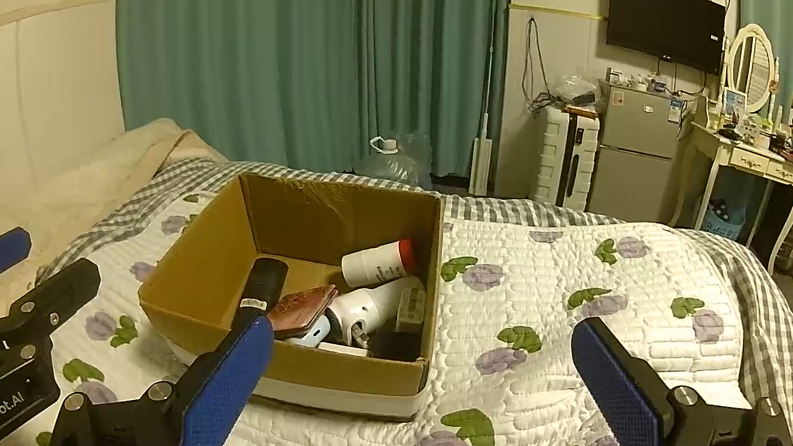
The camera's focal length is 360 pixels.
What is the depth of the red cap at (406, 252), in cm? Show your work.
Real span: about 3.5 cm
Endpoints: (404, 238), (409, 273)
Apparent span = sqrt((409 - 404)^2 + (273 - 238)^2) = 35 px
Depth = focal length * real span / apparent span = 360 * 3.5 / 35 = 36.0 cm
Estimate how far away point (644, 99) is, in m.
1.396
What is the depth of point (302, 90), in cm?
165.1
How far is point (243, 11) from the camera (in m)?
1.144
